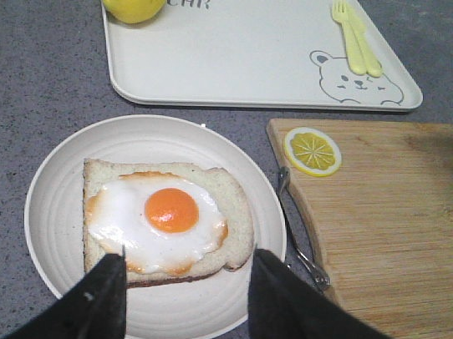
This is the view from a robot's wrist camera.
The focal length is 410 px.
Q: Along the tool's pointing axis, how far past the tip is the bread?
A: 0.230 m
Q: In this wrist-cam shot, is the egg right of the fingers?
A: Nope
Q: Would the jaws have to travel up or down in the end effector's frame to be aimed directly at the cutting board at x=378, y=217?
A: Down
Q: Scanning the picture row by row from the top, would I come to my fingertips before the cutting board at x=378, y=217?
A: Nope
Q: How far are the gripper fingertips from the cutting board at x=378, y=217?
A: 0.308 m
